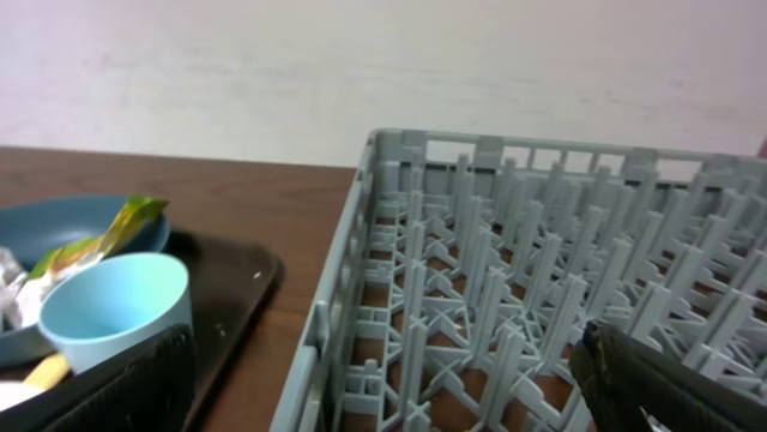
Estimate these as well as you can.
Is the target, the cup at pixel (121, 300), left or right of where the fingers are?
Left
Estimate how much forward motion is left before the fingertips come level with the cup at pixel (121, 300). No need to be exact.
14 centimeters
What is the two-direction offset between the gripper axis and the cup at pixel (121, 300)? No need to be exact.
Left: 17 centimeters; down: 9 centimeters
